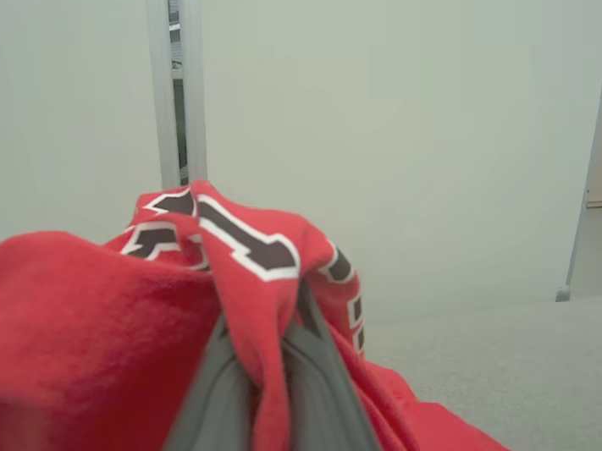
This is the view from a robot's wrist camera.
- distance camera the spot at pixel [577, 431]
(Unit: cm) Round it.
- 41 cm.
- Estimate how far from the lens the spot at pixel [578, 158] is. (Unit: cm) Round it.
- 104 cm.
- Quick one: depth of the spot at pixel [458, 70] in cm? Round it.
- 88 cm.
- how far away is the spot at pixel [68, 151] from the camera in this shot
(Unit: cm) Round it.
- 67 cm.
- Distance of the spot at pixel [587, 256] relative to the spot at pixel [578, 158] in cm? Round it.
- 152 cm.
- What's the camera depth reading for the spot at pixel [374, 243] in cm? Round it.
- 91 cm.
